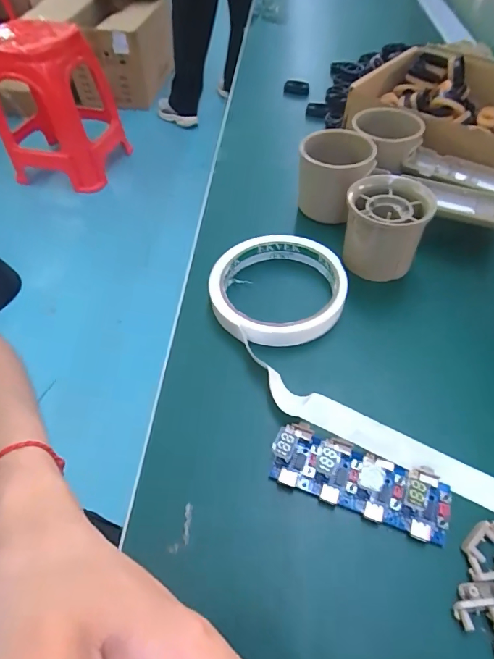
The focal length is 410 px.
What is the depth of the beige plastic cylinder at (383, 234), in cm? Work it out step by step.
Edge pixels: (387, 174), (387, 282)
Real span ~ 7.8 cm
Span in the image = 282 - 174 = 108 px
Distance from the camera = focal length * real span / span in the image = 410 * 7.8 / 108 = 29.6 cm
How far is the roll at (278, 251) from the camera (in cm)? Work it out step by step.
Edge pixels: (207, 285), (348, 285)
Real span ~ 9.8 cm
Span in the image = 348 - 207 = 141 px
Distance from the camera = focal length * real span / span in the image = 410 * 9.8 / 141 = 28.5 cm
